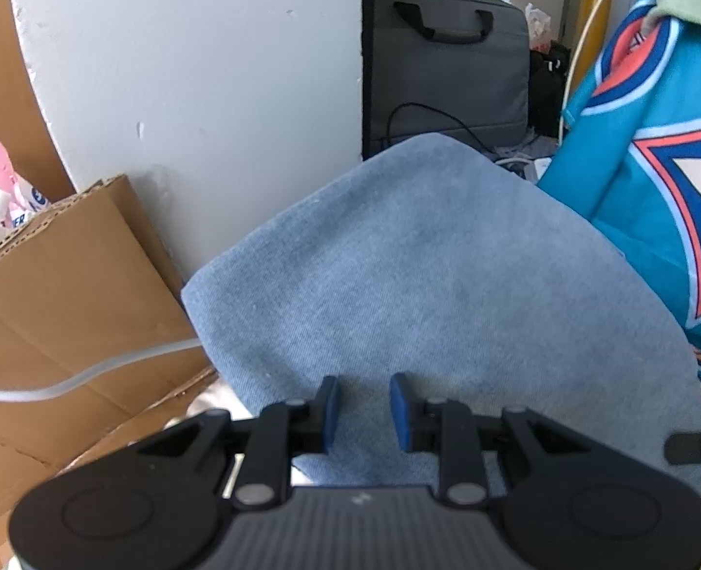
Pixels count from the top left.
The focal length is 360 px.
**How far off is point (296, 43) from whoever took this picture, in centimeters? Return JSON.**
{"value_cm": 22.6}

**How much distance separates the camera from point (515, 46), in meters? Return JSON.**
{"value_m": 0.491}

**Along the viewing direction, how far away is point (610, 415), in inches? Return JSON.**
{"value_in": 5.7}

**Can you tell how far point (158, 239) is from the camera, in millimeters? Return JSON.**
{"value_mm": 245}

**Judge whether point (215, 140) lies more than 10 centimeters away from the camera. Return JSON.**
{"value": true}

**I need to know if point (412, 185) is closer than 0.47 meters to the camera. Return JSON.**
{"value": true}

